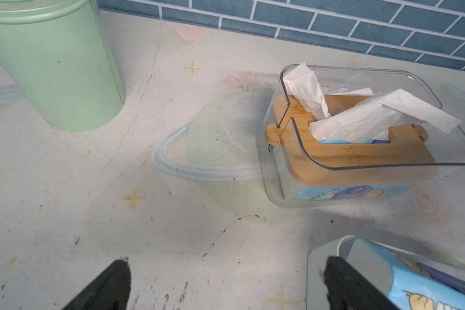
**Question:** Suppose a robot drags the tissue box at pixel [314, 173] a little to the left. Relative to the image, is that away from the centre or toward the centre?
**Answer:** Toward the centre.

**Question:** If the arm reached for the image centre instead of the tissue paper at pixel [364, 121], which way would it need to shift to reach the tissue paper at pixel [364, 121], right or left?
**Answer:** Right.

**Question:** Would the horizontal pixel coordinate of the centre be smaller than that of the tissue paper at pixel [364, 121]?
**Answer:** Yes.

